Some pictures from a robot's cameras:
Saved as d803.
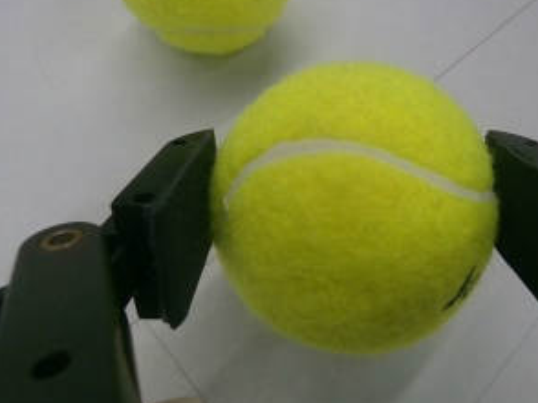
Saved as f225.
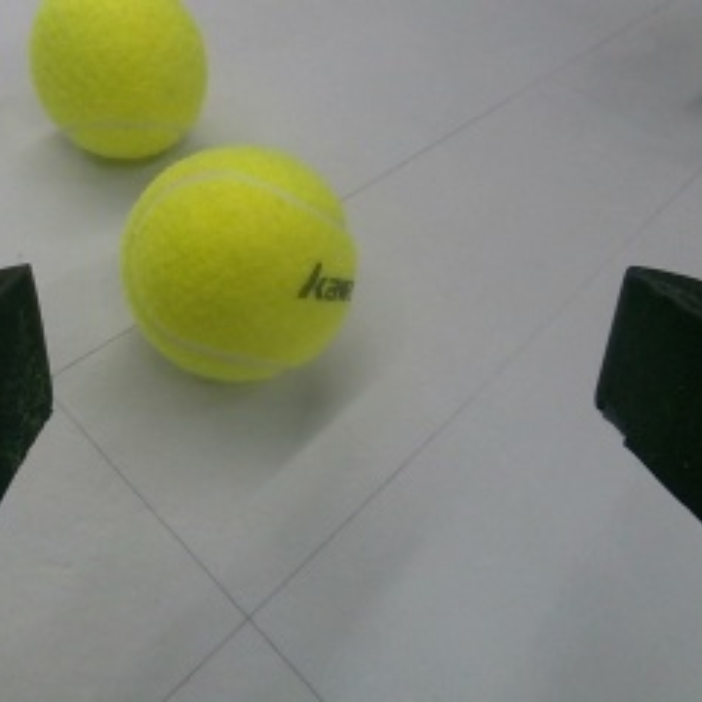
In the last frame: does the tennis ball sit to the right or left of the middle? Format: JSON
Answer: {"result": "left"}
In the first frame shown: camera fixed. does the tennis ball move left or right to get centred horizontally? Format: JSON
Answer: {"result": "left"}
